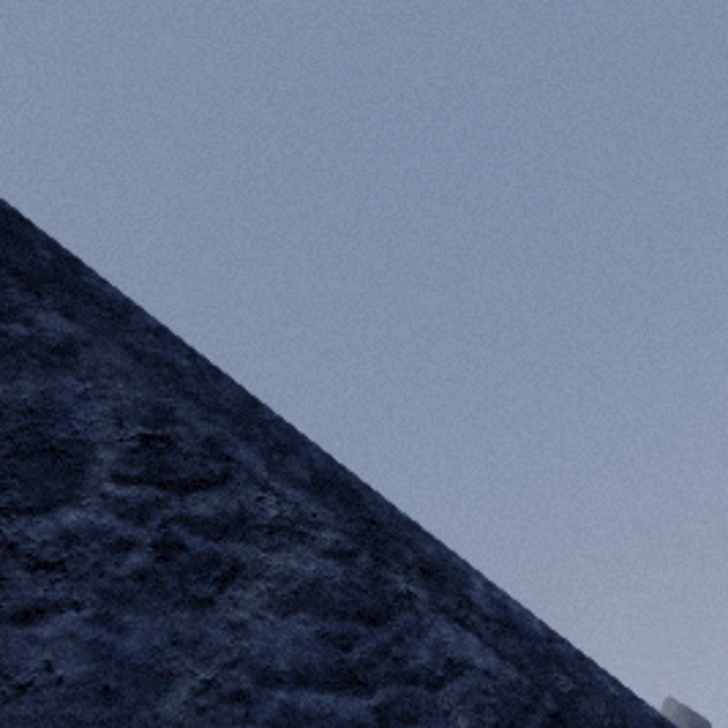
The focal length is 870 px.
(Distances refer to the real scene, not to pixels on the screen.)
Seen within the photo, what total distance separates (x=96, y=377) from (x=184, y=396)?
0.72 ft

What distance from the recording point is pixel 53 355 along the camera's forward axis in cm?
254

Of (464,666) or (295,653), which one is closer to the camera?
(295,653)

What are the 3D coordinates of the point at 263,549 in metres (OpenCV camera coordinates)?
(-0.24, 0.49, 2.33)

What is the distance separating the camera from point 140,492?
2.32 metres

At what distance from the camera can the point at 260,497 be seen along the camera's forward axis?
2.45 metres

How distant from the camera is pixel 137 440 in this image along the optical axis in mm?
2437

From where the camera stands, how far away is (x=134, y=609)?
6.84ft

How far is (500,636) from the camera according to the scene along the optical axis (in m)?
2.39

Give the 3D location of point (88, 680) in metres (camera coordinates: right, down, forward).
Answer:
(-0.55, 0.68, 1.93)

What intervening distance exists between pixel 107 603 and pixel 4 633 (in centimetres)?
21

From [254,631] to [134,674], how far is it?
287mm

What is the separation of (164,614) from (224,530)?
0.29 m

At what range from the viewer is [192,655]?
2.05 meters

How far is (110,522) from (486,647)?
3.31 ft

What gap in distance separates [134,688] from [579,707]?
1.16m

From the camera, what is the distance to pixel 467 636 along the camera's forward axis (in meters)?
2.35

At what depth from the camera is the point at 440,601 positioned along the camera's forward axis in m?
2.41

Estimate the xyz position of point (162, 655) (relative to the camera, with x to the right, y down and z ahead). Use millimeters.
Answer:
(-427, 662, 2024)
